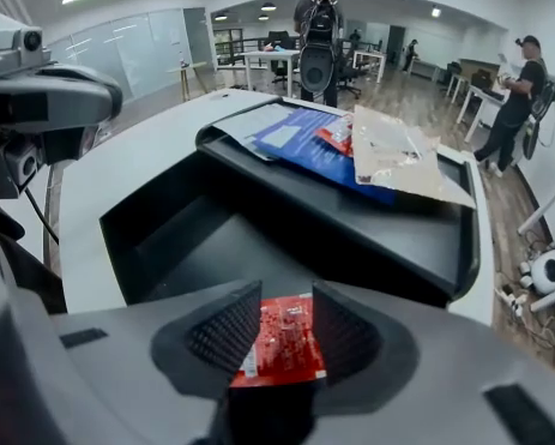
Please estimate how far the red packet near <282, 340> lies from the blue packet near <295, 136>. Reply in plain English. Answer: Close to 15.8 cm.
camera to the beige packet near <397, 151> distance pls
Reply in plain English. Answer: It's about 11.1 cm away.
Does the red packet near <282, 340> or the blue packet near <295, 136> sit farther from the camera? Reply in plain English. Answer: The more distant is the blue packet.
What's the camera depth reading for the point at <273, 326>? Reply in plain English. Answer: I'd say 12.4 cm.
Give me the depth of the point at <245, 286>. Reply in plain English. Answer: It's about 10.2 cm away.
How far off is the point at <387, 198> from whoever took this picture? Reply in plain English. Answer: Looks like 10.3 cm.
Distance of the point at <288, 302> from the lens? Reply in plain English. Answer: Roughly 13.3 cm from the viewpoint.
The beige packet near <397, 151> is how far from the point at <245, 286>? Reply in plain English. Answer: About 13.8 cm apart.
